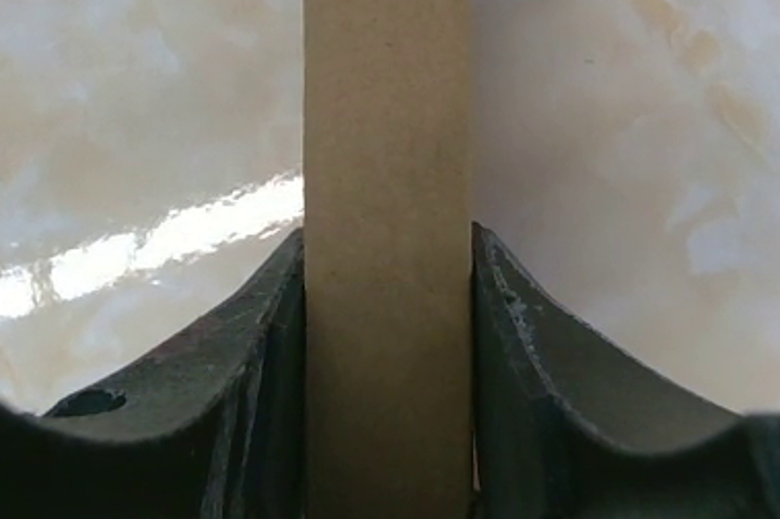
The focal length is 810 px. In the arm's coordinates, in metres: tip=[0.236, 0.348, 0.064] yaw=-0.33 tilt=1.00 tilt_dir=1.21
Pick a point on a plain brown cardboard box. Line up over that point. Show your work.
Plain brown cardboard box: pixel (390, 344)
Spot straight below the gripper: (399, 250)
Error right in the image ~ -0.003 m
Error up in the image ~ -0.014 m
Image right, in the arm's axes = (cos(yaw), sin(yaw)) = (cos(-0.33), sin(-0.33)) = (0.946, -0.324)
Image up, in the arm's axes = (-sin(yaw), cos(yaw)) = (0.324, 0.946)
Move = error right * image right + error up * image up = -0.003 * (0.946, -0.324) + (-0.014) * (0.324, 0.946) = (-0.007, -0.012) m
Goal = tip + move = (0.236, 0.348) + (-0.007, -0.012) = (0.229, 0.336) m
Length of the move = sqrt((-0.007)**2 + (-0.012)**2) = 0.014 m
Lined up to begin with (within 0.02 m)? 0.014 < 0.02, so yes
